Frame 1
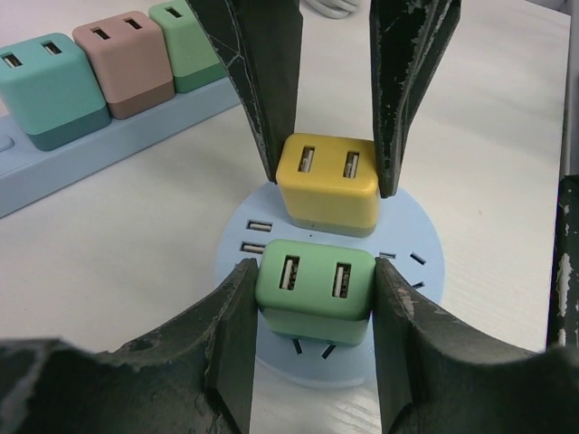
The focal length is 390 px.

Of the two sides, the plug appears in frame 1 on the left.
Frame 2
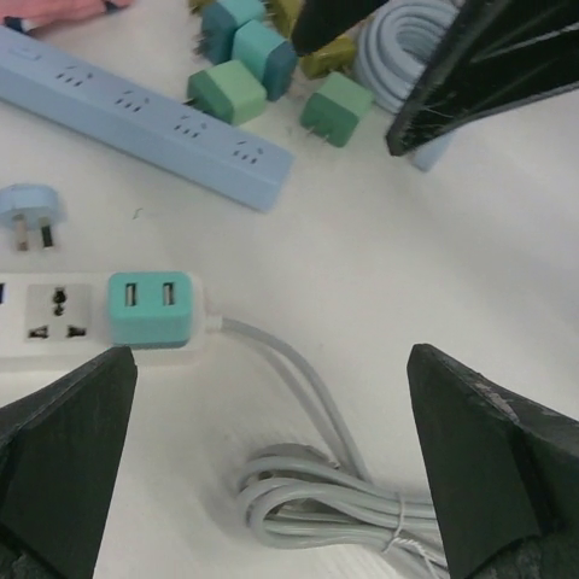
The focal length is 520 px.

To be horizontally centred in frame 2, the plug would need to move right.
